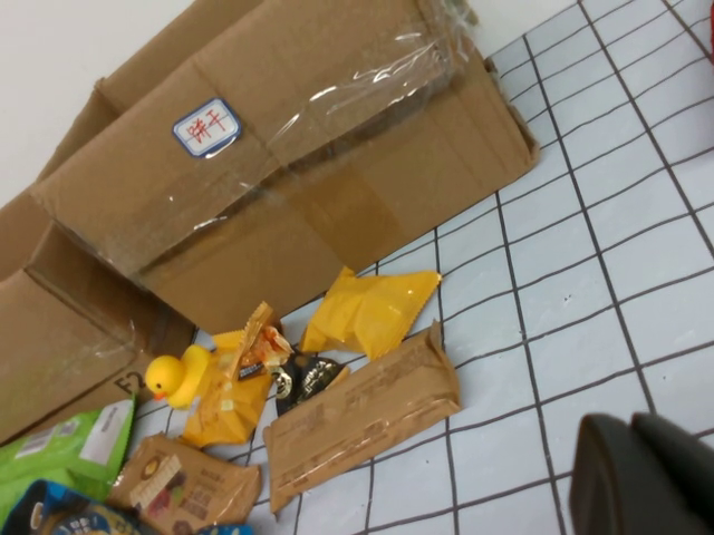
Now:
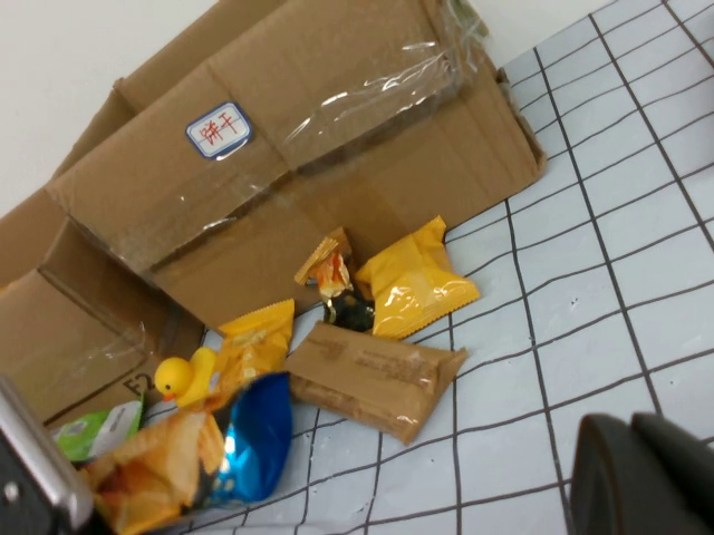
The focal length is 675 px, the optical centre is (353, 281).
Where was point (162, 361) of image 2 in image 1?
[152, 360]
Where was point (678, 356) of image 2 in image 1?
[670, 350]
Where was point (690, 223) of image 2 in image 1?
[680, 212]
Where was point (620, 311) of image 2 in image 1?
[613, 306]
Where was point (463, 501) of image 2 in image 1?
[459, 501]
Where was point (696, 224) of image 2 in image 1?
[687, 213]
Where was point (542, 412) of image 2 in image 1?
[533, 408]
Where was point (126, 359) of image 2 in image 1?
[116, 358]
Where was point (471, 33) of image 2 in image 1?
[461, 22]
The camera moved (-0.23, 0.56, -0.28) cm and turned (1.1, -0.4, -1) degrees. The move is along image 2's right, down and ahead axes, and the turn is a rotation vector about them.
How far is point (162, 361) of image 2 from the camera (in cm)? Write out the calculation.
Same point in image 1: (152, 360)
Lens distortion: small
Without the rotation = (152, 360) rotated by (-1.1, 0.4, 1) degrees = (155, 370)
Shift in y = 370 - 361 = 9 px, too small to triangulate
Depth ~ 52.6 cm
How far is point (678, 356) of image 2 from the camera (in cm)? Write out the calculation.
Same point in image 1: (670, 350)
Lens distortion: small
Without the rotation = (670, 350) rotated by (-1.1, 0.4, 1) degrees = (675, 369)
Shift in y = 369 - 356 = 13 px
Pixels from centre = 369 - 281 = 88 px
Depth = (focal length * move down - pixels from centre * move ahead) / shift = (675 * 0.56 - 88 * (-0.28)) / 13 = (378 - (-24.64)) / 13 = 402.64 / 13 = 31.0 cm
